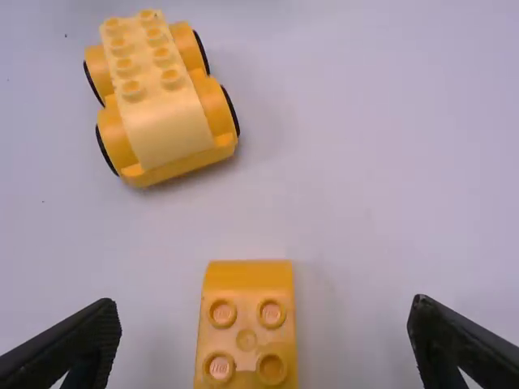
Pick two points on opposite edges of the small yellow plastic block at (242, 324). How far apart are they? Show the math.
True size ~ 2.9 cm
Edges: (199, 324), (295, 324)
Size in pixels = 295 - 199 = 96 px
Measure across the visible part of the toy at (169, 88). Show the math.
True size ~ 5.0 cm
Edges: (99, 112), (208, 75)
Size in pixels = sqrt((208 - 99)**2 + (112 - 75)**2) = 115 px
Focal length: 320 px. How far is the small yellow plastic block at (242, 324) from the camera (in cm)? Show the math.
Distance from the camera = focal length * true size / size in pixels = 320 * 2.9 / 96 = 9.7 cm
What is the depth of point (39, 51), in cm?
21.0
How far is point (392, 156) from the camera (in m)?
0.157
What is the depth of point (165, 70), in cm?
13.4
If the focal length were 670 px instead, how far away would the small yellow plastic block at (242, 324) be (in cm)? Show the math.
Distance from the camera = focal length * true size / size in pixels = 670 * 2.9 / 96 = 20.2 cm
